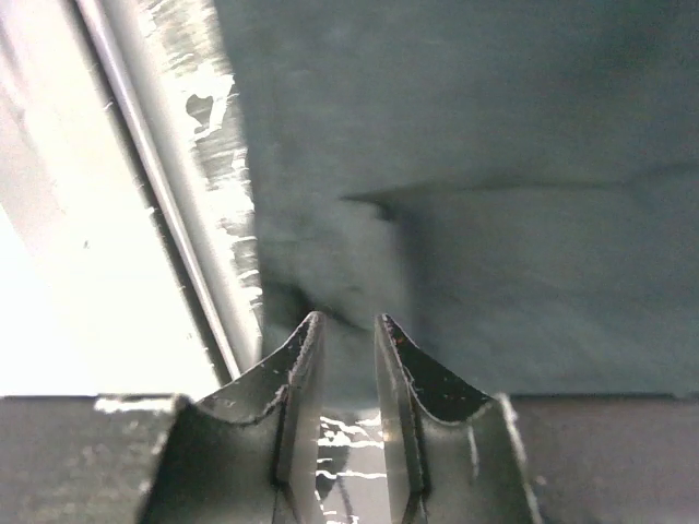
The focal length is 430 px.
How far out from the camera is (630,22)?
15.8 cm

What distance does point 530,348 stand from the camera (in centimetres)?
21.8

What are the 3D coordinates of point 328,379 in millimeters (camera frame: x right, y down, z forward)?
(-16, 69, 262)

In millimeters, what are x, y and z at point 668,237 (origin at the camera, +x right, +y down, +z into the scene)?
(135, -13, 181)

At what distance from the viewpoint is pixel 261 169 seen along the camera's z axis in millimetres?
223

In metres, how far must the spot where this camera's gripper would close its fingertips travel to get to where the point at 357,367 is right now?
0.111

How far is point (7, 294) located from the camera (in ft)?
1.061

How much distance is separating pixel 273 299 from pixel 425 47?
155 mm

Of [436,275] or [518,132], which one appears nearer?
[518,132]

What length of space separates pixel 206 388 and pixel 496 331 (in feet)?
0.656

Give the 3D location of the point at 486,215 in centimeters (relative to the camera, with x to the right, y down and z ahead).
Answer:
(6.2, -2.4, 20.0)

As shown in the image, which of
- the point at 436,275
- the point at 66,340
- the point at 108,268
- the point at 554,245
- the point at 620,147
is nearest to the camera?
the point at 620,147

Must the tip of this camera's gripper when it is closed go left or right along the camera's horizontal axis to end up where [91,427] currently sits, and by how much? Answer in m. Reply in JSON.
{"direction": "left", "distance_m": 0.019}

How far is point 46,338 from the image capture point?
0.330m

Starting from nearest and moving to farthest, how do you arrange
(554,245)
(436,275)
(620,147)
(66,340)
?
(620,147), (554,245), (436,275), (66,340)

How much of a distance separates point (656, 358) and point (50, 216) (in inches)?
14.22

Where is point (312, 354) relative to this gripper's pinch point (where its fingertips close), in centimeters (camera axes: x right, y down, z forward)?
(-0.9, 0.4, -3.6)

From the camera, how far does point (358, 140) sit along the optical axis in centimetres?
20.4

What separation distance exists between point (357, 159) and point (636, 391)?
17.9 cm

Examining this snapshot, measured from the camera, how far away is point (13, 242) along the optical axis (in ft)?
0.985

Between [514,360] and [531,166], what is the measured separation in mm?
100

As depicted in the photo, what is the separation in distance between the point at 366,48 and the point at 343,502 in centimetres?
28.9

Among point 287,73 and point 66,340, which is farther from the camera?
point 66,340

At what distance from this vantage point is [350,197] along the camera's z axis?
215 millimetres

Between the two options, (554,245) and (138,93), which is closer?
(554,245)

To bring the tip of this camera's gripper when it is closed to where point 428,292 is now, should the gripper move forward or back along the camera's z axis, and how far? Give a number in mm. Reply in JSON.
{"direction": "forward", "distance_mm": 73}

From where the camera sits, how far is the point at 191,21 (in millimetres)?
206
